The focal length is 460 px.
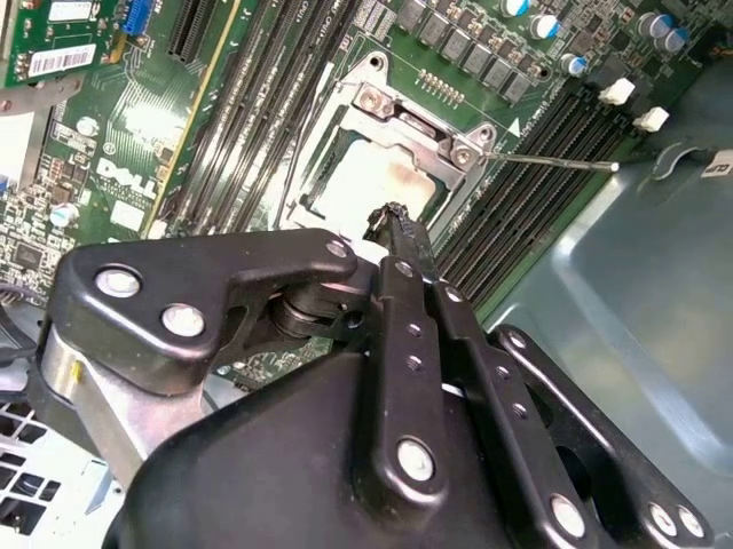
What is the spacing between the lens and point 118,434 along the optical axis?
6.6cm

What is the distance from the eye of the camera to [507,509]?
0.07 meters

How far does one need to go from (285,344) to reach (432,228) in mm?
124

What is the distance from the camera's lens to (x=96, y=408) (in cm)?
7.0

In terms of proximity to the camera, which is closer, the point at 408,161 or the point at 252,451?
the point at 252,451

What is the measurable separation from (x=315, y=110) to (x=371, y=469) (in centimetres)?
16.1

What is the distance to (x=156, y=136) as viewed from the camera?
195mm

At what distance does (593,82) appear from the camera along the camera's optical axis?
6.75 inches

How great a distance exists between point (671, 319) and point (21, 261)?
0.940 ft

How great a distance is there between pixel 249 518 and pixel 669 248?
0.590ft

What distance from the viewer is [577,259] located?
0.21 meters

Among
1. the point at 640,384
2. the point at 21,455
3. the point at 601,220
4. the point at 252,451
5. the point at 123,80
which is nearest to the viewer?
the point at 252,451

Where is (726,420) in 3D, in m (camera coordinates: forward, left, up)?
(0.128, -0.103, -0.043)

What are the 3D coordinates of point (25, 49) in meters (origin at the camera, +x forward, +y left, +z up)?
(0.119, 0.090, 0.059)

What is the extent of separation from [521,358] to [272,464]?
0.08 meters

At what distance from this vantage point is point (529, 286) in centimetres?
23.1

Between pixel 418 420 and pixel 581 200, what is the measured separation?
181mm

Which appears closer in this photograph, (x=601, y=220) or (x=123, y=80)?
(x=123, y=80)

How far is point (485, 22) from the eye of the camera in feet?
0.58

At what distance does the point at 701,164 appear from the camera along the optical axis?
174mm

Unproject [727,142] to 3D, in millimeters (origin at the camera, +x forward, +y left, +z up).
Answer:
(165, -134, 47)

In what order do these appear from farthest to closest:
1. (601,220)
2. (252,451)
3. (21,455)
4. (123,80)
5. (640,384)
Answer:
1. (21,455)
2. (601,220)
3. (123,80)
4. (640,384)
5. (252,451)

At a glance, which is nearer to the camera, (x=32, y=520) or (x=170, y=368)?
(x=170, y=368)
